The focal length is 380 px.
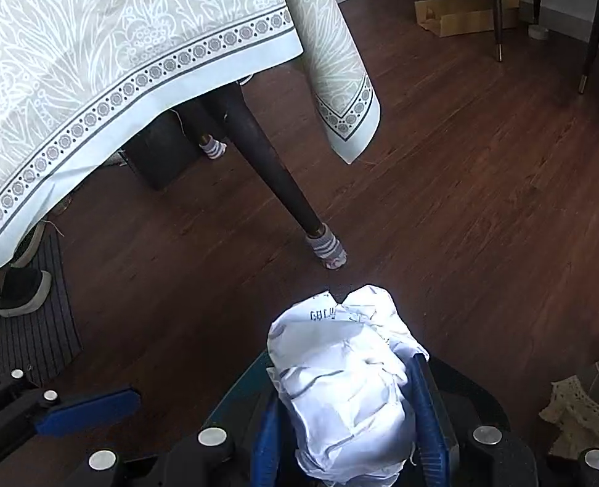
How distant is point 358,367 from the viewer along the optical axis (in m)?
0.09

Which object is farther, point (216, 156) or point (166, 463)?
point (216, 156)

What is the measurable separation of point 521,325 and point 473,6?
4.350 feet

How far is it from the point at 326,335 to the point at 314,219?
52.7 centimetres

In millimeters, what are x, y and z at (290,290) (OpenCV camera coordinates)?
(-17, 85, 694)

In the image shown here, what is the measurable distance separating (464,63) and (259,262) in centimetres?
91.3

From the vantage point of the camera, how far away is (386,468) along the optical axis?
83 mm

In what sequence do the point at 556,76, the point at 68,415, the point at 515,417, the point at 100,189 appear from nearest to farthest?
the point at 68,415 < the point at 515,417 < the point at 556,76 < the point at 100,189

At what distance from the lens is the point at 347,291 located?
2.165 feet

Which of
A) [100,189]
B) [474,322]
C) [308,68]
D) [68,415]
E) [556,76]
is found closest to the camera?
[68,415]

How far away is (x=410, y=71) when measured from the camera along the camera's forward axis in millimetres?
1066

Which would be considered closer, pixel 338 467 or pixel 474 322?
pixel 338 467

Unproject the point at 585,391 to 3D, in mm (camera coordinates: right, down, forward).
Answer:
(314, 163, 308)

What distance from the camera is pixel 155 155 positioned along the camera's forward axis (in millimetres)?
947

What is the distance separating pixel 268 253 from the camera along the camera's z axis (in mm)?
763

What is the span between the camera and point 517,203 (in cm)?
66.6

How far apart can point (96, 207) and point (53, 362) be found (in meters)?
0.52

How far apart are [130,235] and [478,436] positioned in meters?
1.01

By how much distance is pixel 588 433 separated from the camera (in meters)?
0.29

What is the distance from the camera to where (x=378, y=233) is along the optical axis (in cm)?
71.6

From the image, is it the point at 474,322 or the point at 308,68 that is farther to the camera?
the point at 474,322

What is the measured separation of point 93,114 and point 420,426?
0.31 m

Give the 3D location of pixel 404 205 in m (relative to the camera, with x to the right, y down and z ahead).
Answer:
(0.210, -0.078, 0.741)
